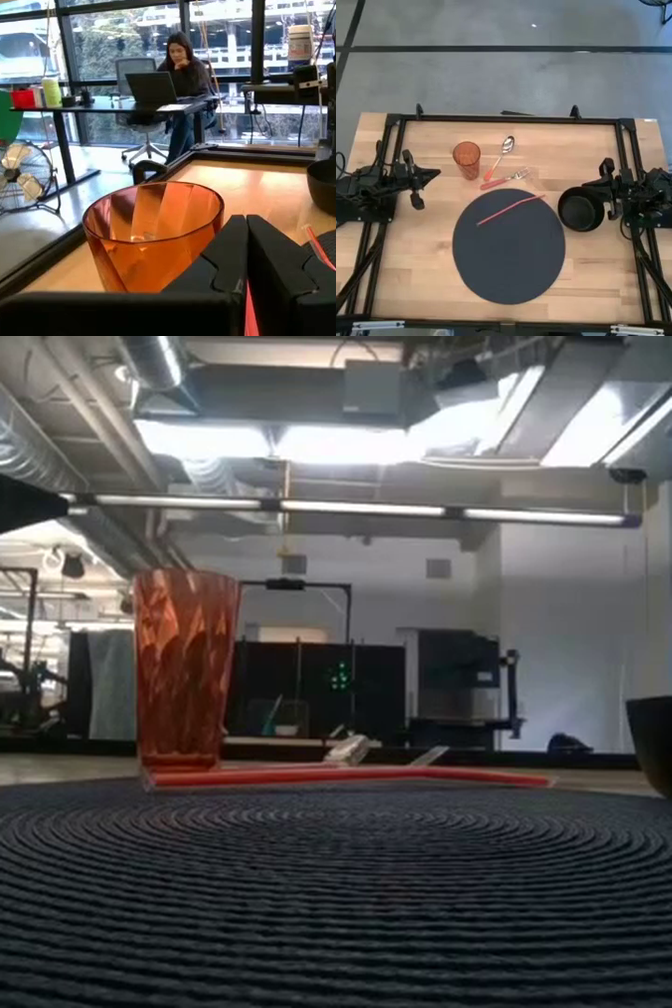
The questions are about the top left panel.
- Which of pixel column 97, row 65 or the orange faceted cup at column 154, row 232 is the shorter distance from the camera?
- The orange faceted cup at column 154, row 232.
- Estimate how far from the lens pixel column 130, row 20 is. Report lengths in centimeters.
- 356.3 cm.
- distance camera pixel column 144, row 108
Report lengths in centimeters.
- 222.6 cm.
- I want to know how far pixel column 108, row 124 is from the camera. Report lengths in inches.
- 153.1 in.
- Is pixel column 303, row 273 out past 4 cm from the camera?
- Yes.
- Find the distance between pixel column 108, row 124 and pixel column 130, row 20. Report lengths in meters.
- 1.168 m.
